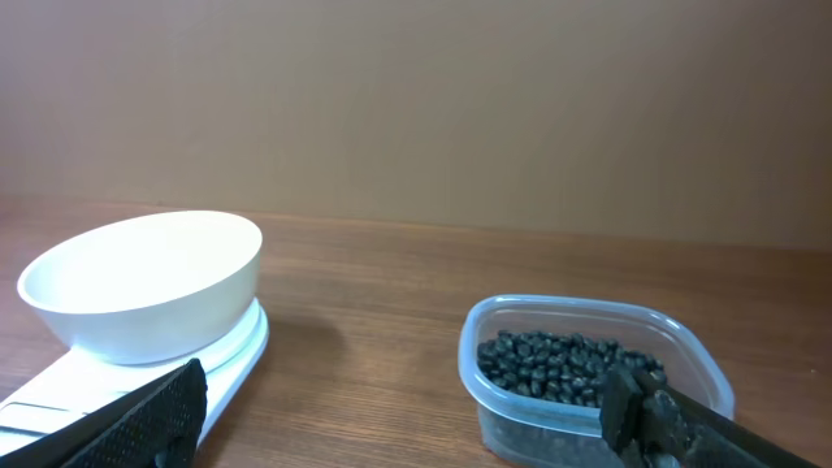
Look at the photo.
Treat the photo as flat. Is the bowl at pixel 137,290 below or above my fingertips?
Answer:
above
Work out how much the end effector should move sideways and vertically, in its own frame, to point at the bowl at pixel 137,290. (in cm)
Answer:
left 26, down 14
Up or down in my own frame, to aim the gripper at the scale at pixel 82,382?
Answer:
down
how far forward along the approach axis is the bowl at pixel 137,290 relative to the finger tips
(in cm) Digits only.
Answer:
26
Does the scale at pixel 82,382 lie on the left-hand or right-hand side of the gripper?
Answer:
left
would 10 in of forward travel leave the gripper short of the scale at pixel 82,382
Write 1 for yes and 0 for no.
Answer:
0
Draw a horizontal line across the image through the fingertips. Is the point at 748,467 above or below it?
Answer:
below
